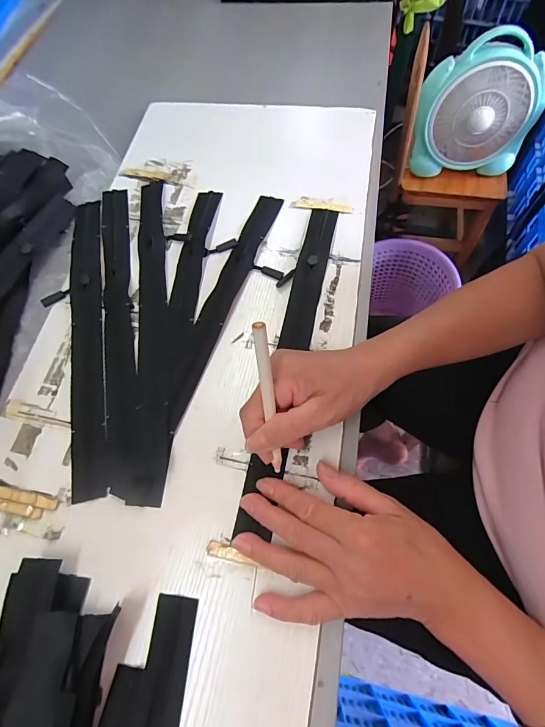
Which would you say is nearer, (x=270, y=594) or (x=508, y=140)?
(x=270, y=594)

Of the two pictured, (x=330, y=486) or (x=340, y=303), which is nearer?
(x=330, y=486)

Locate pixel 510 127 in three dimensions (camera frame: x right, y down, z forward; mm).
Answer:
(471, -466, 751)

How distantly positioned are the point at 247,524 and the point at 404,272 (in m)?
0.92

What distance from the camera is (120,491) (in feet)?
1.05

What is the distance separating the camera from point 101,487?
323mm

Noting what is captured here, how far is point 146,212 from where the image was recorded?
1.465ft

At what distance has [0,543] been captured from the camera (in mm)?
309

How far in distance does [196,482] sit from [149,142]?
518 millimetres

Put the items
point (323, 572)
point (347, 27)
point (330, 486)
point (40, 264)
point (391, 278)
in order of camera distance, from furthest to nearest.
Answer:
point (391, 278) → point (347, 27) → point (40, 264) → point (330, 486) → point (323, 572)

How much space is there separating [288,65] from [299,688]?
1.03 metres

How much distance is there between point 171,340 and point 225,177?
0.41 m

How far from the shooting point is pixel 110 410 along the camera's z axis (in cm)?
35.0

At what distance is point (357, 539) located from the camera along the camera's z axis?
10.29 inches

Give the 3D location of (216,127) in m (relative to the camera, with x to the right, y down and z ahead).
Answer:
(-0.082, -0.344, 0.554)

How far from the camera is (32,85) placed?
42.6 cm

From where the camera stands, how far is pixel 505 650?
25.5 cm

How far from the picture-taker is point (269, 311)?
0.39m

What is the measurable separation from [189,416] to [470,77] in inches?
31.35

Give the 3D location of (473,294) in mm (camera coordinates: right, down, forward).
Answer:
(181, -62, 341)

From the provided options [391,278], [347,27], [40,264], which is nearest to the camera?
[40,264]

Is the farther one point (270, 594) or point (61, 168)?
point (61, 168)

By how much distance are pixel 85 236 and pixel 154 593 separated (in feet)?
1.23
